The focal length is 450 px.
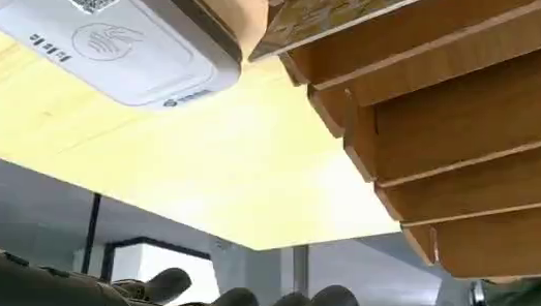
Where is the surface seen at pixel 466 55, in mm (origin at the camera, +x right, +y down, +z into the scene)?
(64, -32, 154)

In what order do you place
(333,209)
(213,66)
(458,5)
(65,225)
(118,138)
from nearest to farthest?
(458,5) → (213,66) → (118,138) → (333,209) → (65,225)

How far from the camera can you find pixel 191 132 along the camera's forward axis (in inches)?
14.58

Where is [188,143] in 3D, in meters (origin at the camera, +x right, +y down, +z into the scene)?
(-0.072, -0.008, 0.388)

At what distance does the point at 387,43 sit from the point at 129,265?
360.6 cm

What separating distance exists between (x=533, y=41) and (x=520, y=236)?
0.264ft

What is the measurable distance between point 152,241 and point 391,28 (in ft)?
11.948

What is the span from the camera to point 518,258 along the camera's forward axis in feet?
0.591

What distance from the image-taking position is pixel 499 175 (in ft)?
0.562

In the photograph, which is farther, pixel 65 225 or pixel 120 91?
pixel 65 225

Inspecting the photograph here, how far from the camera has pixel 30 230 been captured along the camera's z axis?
3.267m

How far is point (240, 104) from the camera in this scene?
331 millimetres

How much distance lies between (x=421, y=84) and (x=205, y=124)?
221mm

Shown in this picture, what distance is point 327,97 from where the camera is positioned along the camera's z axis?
15.8cm

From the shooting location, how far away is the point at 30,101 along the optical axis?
1.091 feet

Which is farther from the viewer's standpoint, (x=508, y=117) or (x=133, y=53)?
(x=133, y=53)

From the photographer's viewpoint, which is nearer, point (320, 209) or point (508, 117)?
point (508, 117)

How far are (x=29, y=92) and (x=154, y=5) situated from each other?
0.554 ft

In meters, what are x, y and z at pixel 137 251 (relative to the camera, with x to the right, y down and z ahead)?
(-1.076, 0.795, 3.476)

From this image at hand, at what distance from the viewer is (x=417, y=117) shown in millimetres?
175

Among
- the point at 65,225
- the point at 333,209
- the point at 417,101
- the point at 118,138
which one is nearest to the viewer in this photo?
the point at 417,101

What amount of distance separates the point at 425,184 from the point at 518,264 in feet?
0.157

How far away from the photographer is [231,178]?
45.6 cm
